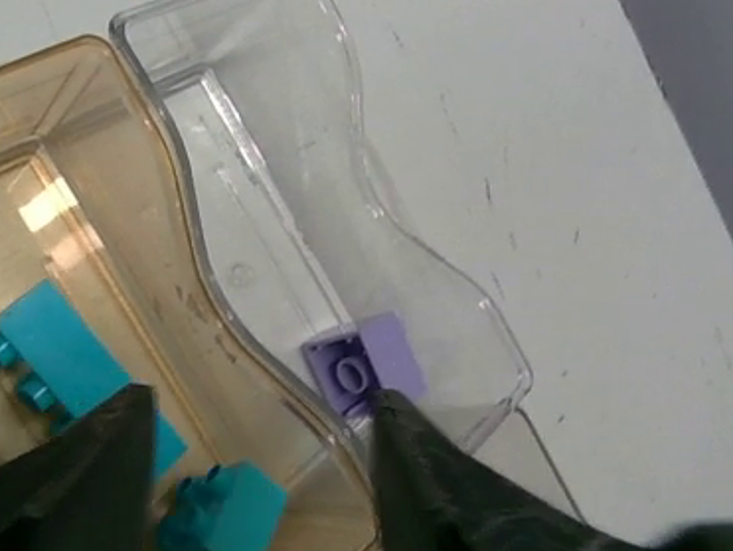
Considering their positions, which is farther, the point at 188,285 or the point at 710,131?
the point at 710,131

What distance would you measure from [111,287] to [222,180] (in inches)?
2.36

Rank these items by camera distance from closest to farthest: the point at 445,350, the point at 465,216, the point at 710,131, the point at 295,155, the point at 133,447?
the point at 133,447
the point at 445,350
the point at 295,155
the point at 465,216
the point at 710,131

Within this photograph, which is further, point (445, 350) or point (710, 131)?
point (710, 131)

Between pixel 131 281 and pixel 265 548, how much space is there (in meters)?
0.098

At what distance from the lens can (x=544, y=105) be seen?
40.2 cm

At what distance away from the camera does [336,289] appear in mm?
306

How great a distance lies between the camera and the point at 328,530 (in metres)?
0.232

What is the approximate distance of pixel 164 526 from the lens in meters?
0.228

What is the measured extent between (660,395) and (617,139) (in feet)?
0.452

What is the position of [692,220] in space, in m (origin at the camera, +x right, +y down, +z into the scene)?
(0.183, -0.031, 0.461)

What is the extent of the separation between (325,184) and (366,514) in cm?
13.9

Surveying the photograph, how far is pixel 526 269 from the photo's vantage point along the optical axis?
372 millimetres

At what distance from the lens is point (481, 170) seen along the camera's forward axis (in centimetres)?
36.6

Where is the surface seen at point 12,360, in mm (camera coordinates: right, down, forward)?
(-105, 25, 221)

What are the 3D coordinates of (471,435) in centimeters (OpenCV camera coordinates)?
(3.3, 5.1, 24.8)

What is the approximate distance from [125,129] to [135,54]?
0.078 feet

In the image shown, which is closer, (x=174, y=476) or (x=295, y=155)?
(x=174, y=476)

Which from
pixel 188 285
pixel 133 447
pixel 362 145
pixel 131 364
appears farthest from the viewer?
pixel 362 145

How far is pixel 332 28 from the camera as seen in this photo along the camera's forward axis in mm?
254

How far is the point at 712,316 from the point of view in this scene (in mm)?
455

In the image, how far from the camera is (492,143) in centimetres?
37.5

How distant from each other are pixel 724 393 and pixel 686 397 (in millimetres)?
35
